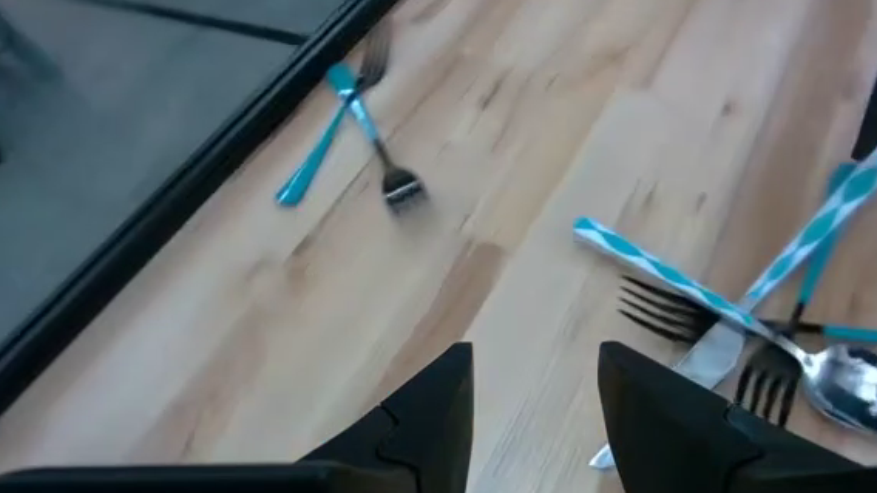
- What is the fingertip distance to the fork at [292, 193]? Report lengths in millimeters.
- 287 mm
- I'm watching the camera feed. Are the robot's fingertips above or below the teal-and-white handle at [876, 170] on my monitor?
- below
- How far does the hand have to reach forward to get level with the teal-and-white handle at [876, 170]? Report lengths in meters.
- 0.163 m
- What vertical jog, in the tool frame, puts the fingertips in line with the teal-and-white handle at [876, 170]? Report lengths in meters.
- 0.021 m up
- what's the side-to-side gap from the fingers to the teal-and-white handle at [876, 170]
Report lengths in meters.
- 0.188 m right
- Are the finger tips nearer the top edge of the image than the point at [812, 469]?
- yes
